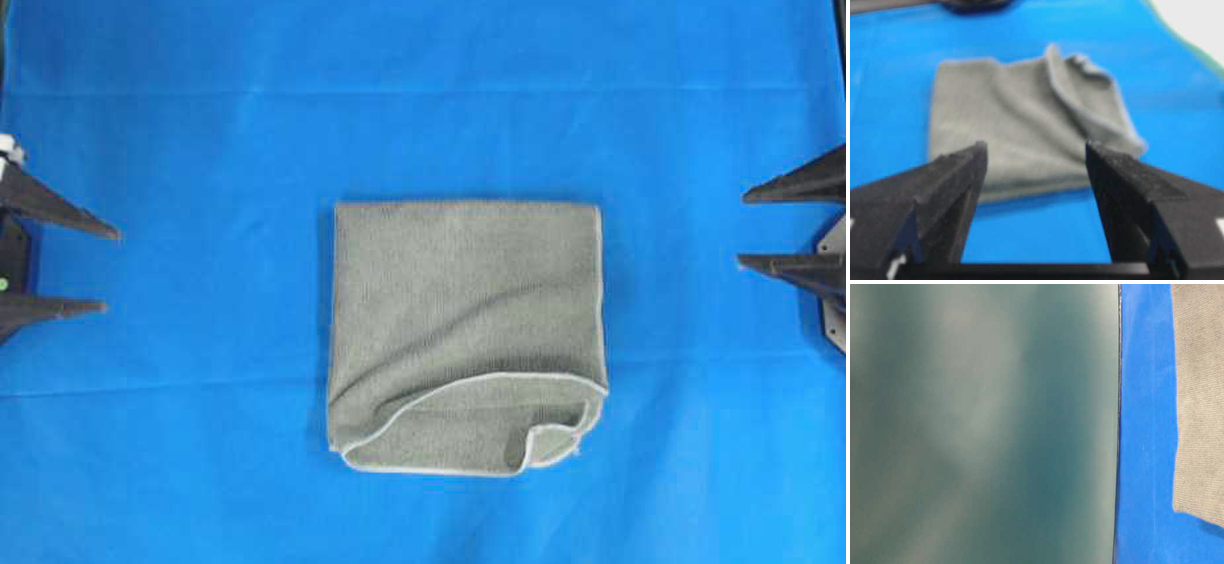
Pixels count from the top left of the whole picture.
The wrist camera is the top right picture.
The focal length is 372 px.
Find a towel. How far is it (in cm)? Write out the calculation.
Pixel: (1025, 116)
Endpoints: (929, 137), (1125, 107)
Size in pixels = sqrt((1125 - 929)^2 + (137 - 107)^2) = 198 px
Physical size: about 24.2 cm
Depth = focal length * physical size / size in pixels = 372 * 24.2 / 198 = 45.5 cm
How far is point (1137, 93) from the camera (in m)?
0.499
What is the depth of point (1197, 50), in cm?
57.1
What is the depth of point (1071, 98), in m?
0.469
